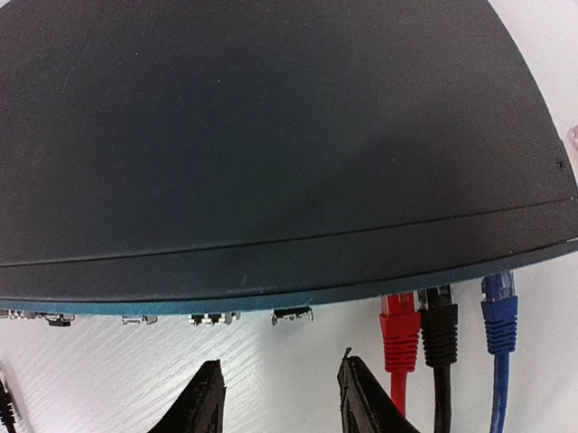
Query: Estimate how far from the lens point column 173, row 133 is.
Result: roughly 108 mm
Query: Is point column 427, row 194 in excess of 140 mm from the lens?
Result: no
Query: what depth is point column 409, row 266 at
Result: roughly 88 mm
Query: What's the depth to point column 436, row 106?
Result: roughly 99 mm
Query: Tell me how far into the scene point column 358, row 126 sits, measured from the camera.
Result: roughly 100 mm
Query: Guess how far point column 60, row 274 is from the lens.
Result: roughly 101 mm
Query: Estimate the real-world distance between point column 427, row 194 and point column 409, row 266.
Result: roughly 24 mm
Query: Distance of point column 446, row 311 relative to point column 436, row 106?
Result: roughly 73 mm
